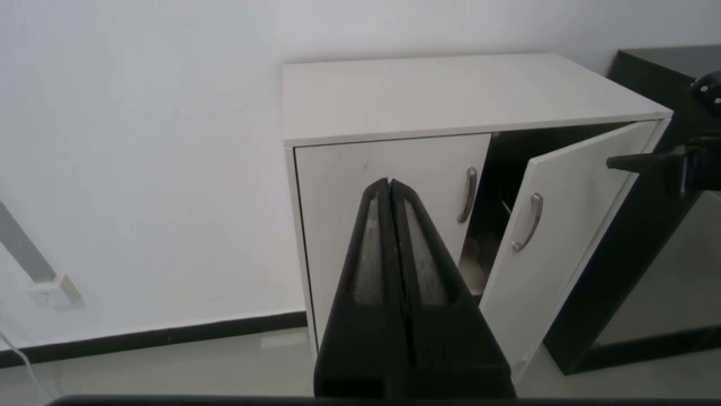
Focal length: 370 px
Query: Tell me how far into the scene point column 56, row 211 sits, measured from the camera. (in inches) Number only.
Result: 29.1
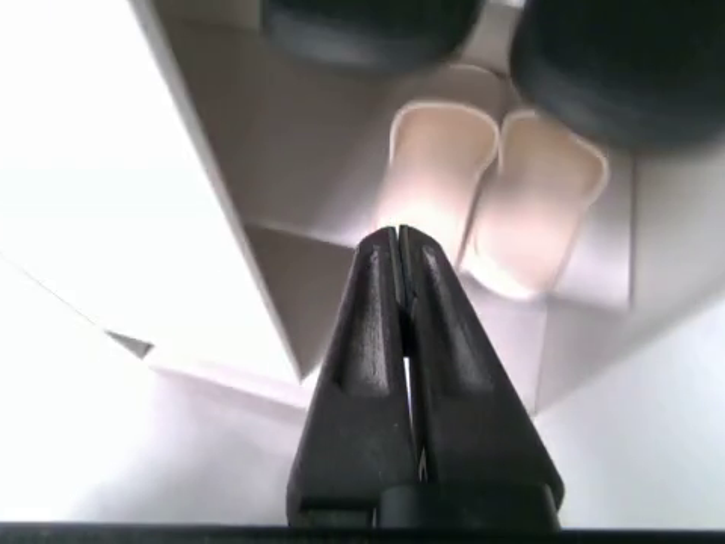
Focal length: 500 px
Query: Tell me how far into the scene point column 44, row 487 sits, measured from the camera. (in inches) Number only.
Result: 27.9
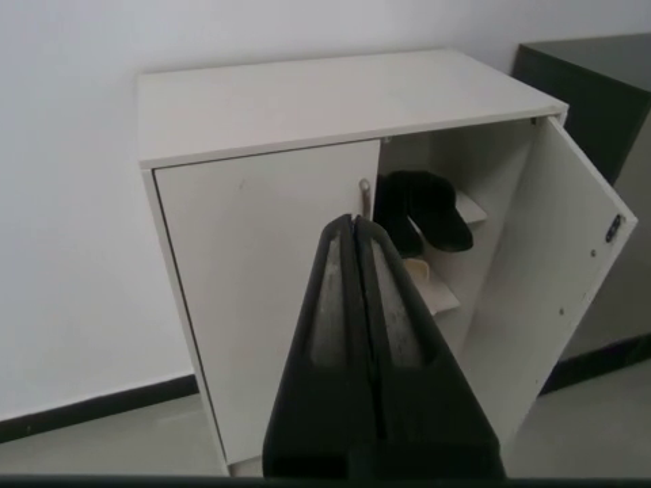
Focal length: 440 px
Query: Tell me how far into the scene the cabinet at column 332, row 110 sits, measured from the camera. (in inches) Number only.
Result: 20.5
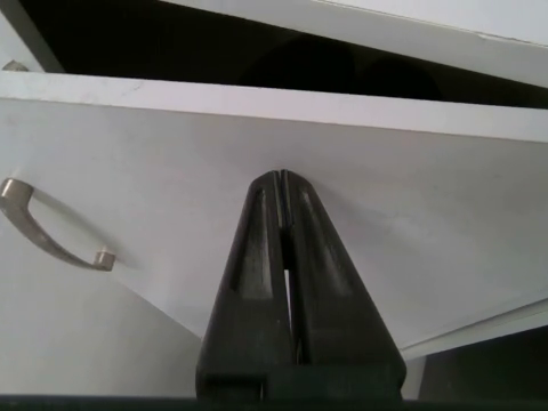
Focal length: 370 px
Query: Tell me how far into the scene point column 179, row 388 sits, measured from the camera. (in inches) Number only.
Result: 33.2
